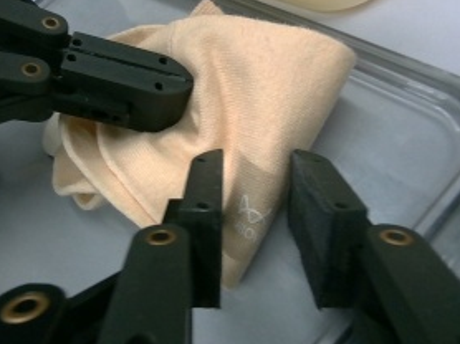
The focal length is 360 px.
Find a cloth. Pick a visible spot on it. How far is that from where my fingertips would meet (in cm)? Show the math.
Where the fingertips would meet: at (255, 178), depth ~ 11.2 cm
Cloth: at (268, 68), depth ~ 9.5 cm
Forward = object depth - fingertip depth = 9.5 - 11.2 = -1.7 cm
Right of the fingertips ~ 0.2 cm
Down from the fingertips ~ -3.0 cm
Total distance = sqrt(forward**2 + right**2 + down**2) = sqrt((-1.7)**2 + 0.2**2 + (-3.0)**2) = 3.5 cm
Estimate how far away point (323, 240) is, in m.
0.070
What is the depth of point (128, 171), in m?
0.103
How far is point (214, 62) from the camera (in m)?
0.100
